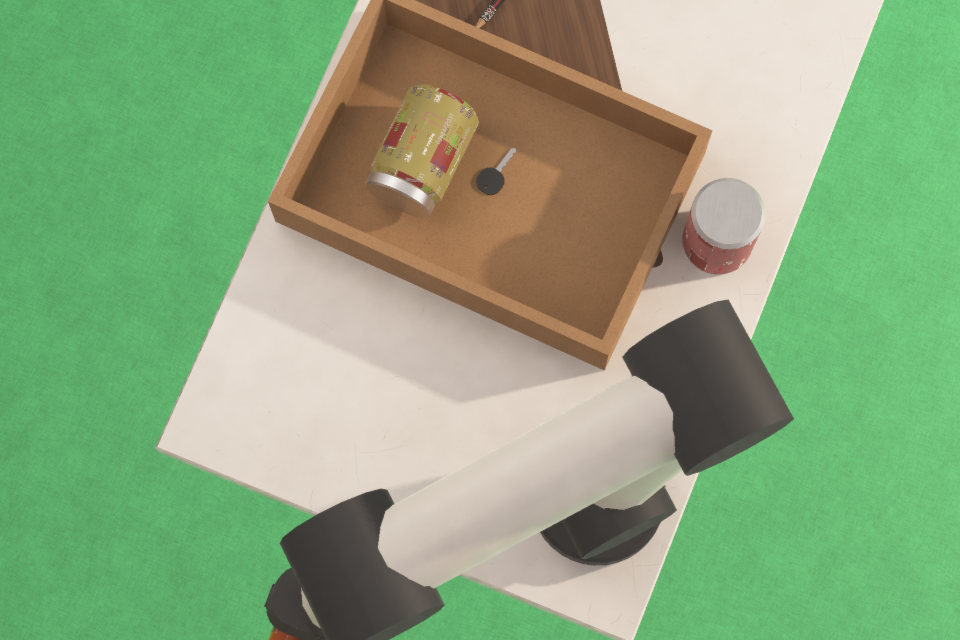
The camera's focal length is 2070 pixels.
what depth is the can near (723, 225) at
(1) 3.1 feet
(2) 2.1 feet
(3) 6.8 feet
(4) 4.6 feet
3
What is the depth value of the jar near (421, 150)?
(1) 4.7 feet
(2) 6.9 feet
2
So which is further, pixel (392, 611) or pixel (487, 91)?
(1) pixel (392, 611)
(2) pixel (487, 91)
2
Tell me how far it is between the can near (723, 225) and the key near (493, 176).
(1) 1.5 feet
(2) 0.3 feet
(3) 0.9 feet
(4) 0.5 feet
3
